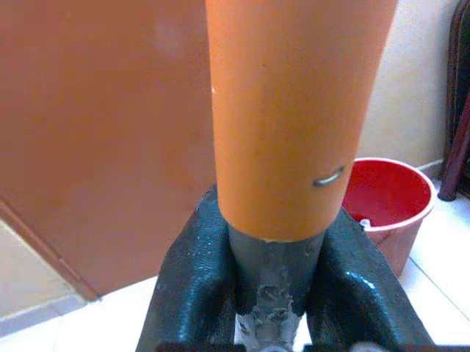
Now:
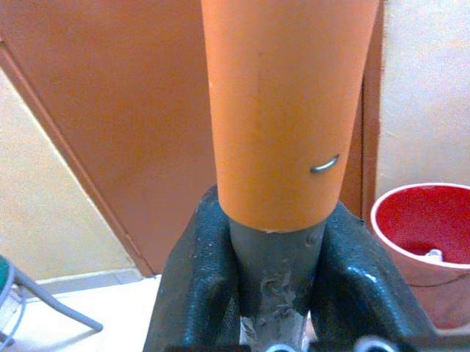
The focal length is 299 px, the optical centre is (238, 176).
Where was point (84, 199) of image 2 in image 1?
[1, 228]
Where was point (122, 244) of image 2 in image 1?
[56, 270]
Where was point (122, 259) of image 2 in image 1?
[58, 286]
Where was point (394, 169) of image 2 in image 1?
hidden
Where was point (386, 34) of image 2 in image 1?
hidden
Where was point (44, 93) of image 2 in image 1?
out of view
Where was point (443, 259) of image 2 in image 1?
[371, 226]
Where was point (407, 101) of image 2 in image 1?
hidden
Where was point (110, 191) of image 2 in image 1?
[32, 213]
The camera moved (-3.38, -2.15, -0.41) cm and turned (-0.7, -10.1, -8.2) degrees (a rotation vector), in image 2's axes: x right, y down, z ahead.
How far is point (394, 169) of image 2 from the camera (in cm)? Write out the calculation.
Match in image 1: hidden, so can't triangulate
Depth ≈ 81.9 cm
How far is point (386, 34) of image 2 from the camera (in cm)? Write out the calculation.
Match in image 1: hidden, so can't triangulate
Depth ≈ 61.1 cm
